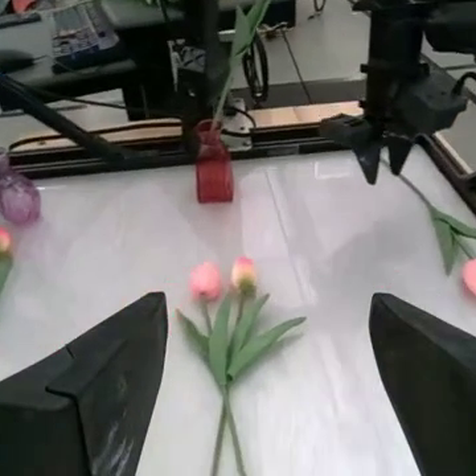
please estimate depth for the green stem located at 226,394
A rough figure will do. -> Somewhere near 0.40 meters.
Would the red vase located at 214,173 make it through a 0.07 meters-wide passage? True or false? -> true
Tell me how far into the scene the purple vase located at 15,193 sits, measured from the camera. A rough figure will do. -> It's about 0.60 meters away.
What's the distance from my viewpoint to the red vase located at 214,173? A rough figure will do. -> Maybe 0.61 meters.
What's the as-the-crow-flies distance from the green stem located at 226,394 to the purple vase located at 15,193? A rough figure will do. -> ~0.41 meters
